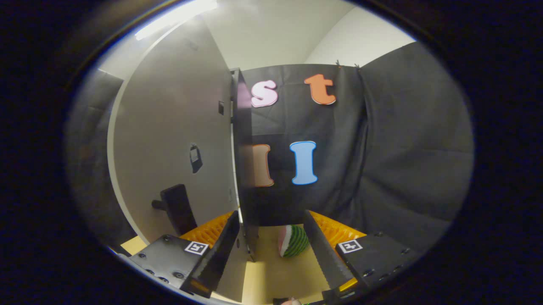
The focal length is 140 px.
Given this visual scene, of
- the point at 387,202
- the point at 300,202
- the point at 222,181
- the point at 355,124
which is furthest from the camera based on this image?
the point at 300,202

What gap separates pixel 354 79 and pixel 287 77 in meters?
0.45

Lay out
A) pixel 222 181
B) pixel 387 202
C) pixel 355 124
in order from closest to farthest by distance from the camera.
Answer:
pixel 222 181 < pixel 387 202 < pixel 355 124

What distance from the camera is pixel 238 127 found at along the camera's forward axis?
41.7 cm

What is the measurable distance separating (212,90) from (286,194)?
787 mm

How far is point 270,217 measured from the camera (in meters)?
0.91

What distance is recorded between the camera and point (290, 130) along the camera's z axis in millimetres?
818

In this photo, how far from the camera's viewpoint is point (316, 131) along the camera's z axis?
78.6 cm

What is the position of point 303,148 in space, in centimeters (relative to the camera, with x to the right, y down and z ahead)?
(16.5, -6.8, 81.4)

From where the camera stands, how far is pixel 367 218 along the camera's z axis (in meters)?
0.66

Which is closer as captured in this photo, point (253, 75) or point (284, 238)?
point (284, 238)

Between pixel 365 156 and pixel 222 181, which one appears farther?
pixel 365 156

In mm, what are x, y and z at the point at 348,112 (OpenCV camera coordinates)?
(438, -314, 703)

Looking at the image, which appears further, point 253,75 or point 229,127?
point 253,75

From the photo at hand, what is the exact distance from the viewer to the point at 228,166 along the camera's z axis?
37.7 centimetres

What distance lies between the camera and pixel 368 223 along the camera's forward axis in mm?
640

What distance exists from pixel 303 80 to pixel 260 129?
475 mm

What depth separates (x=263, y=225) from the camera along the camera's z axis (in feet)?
3.03

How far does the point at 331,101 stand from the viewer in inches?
29.00

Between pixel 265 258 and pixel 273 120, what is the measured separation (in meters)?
0.90

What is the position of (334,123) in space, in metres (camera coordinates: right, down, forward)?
(0.354, -0.238, 0.757)

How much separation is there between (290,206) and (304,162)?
1.165ft

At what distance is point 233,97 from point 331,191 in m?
0.79
